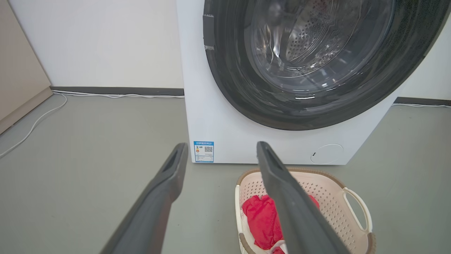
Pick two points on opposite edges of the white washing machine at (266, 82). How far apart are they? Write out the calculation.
True span ≈ 52.4 cm
Edge pixels: (184, 82), (402, 82)
Span in the image = 402 − 184 = 218 px
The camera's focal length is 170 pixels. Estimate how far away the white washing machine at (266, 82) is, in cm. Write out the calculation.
Depth = focal length × true span / span in the image = 170 × 52.4 / 218 = 40.9 cm
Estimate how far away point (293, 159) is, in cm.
63.3
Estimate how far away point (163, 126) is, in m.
0.814
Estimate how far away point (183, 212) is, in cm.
52.1
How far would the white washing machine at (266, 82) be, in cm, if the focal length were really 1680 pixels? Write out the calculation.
Depth = focal length × true span / span in the image = 1680 × 52.4 / 218 = 403.8 cm
